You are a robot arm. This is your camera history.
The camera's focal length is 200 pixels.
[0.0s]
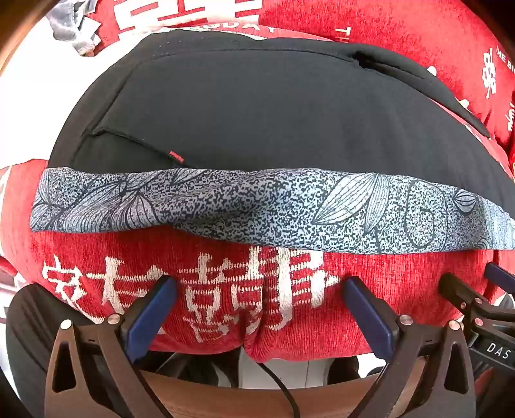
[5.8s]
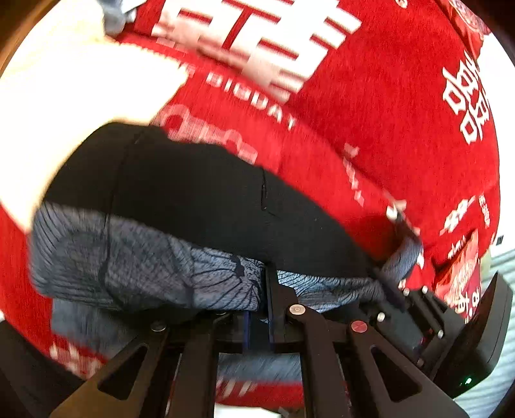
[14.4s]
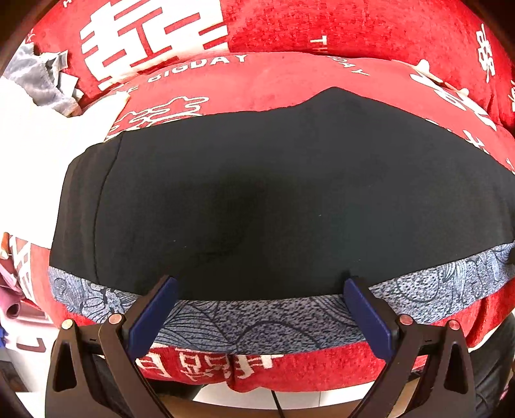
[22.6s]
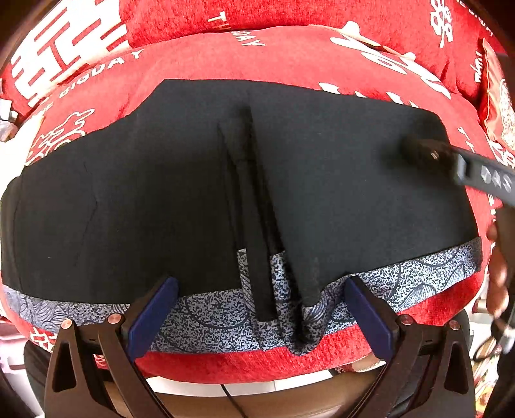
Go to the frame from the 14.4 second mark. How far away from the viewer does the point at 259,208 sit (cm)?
12.8

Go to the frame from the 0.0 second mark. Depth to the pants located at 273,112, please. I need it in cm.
10.4

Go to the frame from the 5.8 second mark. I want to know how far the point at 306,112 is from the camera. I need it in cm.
37.8

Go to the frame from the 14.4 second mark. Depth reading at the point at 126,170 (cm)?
14.0

